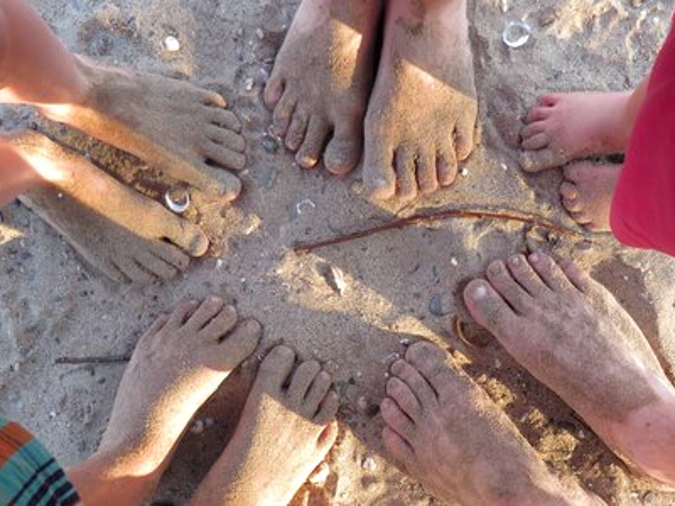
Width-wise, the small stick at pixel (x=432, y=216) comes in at 0.7 cm.
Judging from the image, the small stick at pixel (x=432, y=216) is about 26.0 cm long.
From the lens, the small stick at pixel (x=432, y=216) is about 93.4 cm away.
